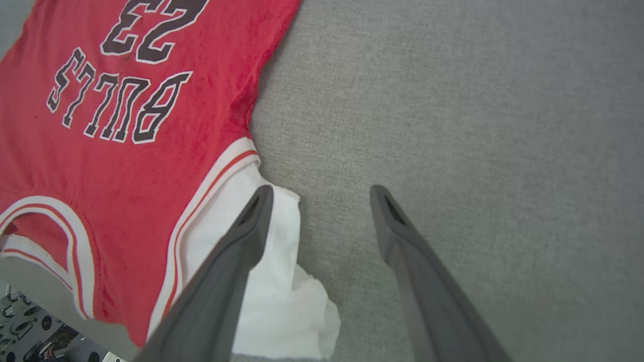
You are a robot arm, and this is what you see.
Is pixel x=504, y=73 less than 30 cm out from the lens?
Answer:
Yes.
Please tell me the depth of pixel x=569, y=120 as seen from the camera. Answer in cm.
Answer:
Around 16.3 cm.
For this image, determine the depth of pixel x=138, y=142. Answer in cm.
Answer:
Around 19.2 cm.
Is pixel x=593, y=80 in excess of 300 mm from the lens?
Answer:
No.
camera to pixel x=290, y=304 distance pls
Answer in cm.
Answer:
Around 14.5 cm.
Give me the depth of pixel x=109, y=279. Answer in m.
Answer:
Around 0.176 m.
